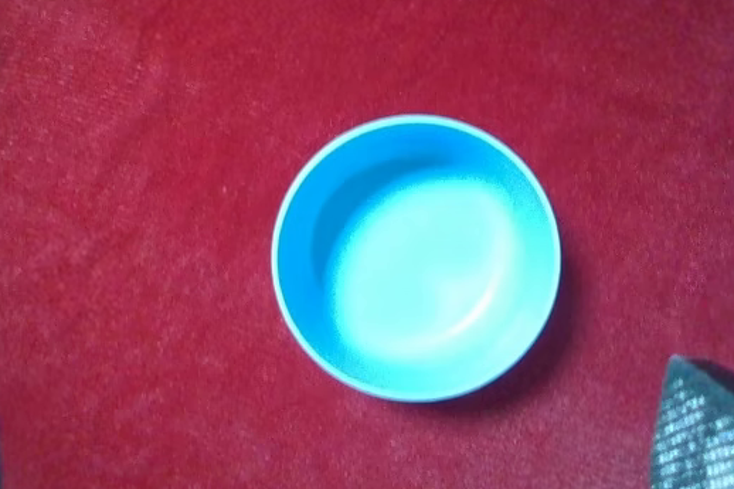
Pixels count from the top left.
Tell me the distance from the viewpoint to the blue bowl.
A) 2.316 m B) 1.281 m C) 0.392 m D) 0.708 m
C) 0.392 m
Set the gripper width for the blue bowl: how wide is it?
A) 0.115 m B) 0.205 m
A) 0.115 m
